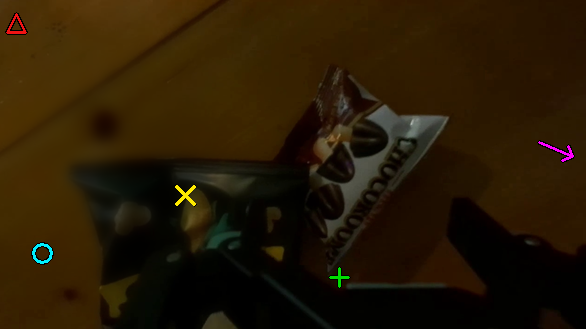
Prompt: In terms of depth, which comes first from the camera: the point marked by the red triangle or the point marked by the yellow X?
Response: The point marked by the yellow X is nearer.

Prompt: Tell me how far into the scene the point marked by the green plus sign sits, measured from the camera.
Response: Roughly 22.0 centimeters.

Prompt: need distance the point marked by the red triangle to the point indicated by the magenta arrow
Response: 34.8 centimeters

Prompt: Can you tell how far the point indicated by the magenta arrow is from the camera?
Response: About 19.8 centimeters.

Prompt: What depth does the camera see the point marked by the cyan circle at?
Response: 23.8 centimeters, roughly.

